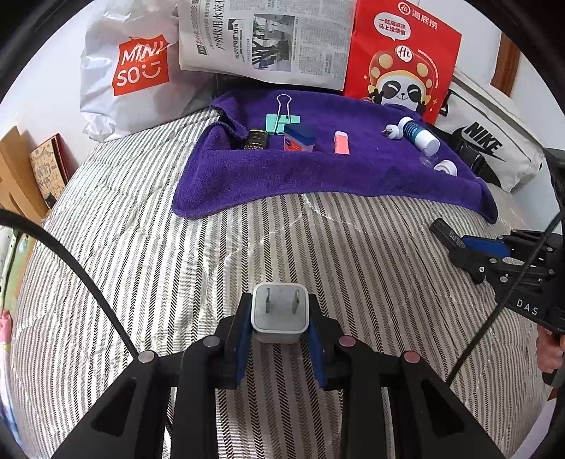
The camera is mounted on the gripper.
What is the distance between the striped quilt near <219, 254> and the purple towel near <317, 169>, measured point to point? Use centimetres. about 10.2 centimetres
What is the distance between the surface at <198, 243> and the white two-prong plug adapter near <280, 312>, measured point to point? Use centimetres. about 8.5 centimetres
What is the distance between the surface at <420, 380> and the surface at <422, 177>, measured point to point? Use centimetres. about 19.2 centimetres
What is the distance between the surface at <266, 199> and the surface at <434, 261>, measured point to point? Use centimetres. about 15.6 centimetres
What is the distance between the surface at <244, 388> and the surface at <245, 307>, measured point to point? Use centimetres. about 4.7 centimetres
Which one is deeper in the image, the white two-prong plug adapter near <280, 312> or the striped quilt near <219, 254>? the striped quilt
